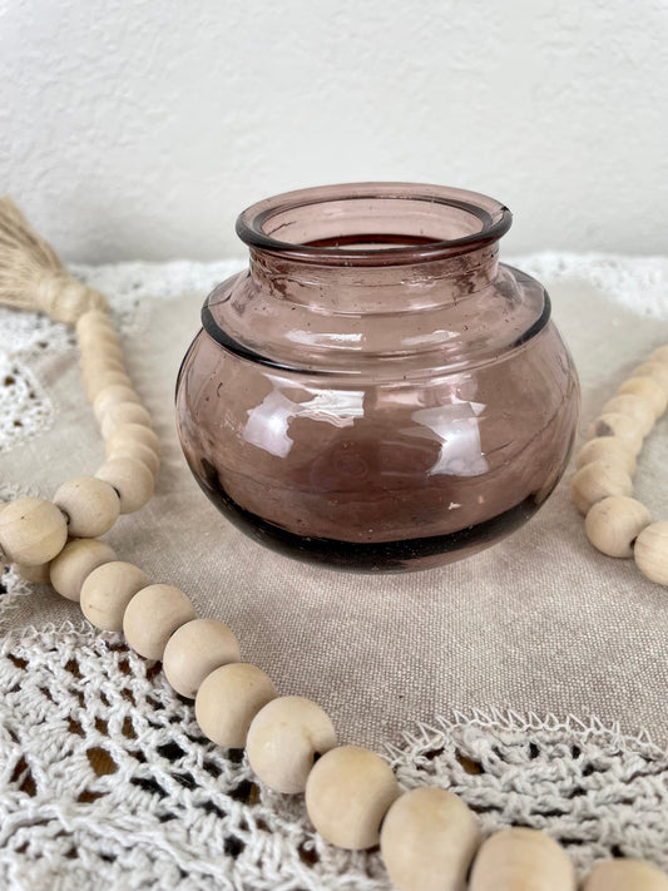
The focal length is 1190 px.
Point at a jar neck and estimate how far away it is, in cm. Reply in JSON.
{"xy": [374, 282], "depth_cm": 25.8}
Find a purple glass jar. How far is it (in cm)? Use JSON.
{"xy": [376, 379], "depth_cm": 25.5}
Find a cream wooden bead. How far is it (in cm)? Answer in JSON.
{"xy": [350, 796], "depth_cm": 22.9}
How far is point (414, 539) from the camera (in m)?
0.27
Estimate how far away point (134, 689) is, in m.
0.27
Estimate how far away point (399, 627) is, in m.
0.28
